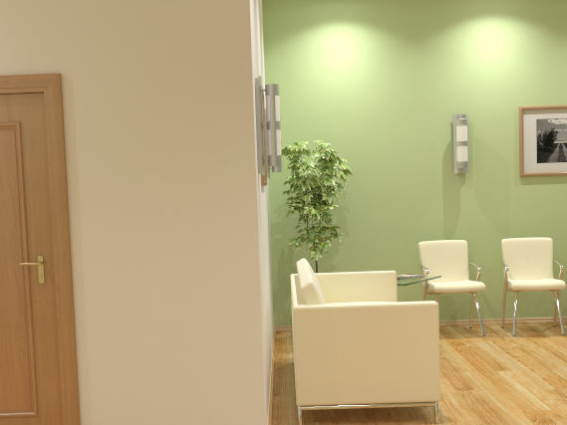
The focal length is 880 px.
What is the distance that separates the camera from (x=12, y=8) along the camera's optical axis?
4810mm

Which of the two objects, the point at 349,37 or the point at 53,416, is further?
the point at 349,37

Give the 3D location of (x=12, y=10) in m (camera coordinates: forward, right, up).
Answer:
(4.81, -1.46, 1.09)

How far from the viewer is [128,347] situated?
4.86m

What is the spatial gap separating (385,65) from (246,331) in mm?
4727

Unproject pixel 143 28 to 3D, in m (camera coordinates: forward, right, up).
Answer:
(4.81, -0.75, 0.99)

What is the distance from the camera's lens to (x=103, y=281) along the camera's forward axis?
485cm

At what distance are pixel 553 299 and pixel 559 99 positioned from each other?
200 cm

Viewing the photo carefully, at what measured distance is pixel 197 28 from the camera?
4.81m

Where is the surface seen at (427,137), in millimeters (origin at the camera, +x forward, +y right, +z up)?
(8923, 1444, 743)

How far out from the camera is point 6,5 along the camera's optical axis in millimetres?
4808

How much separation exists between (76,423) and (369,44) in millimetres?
5330

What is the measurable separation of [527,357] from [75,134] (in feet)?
14.0

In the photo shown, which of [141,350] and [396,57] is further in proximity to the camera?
[396,57]

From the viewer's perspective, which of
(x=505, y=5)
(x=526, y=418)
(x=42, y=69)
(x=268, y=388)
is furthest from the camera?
(x=505, y=5)

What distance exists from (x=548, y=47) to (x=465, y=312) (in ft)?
9.03

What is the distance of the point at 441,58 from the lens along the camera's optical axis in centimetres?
890

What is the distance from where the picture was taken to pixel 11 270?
15.9 feet

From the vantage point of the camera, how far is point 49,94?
480 cm

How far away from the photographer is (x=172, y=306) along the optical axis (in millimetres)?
4852

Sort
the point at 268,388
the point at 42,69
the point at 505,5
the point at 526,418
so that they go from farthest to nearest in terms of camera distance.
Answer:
the point at 505,5
the point at 268,388
the point at 526,418
the point at 42,69

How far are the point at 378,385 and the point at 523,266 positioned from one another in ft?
12.7

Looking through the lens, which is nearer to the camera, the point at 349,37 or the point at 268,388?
the point at 268,388
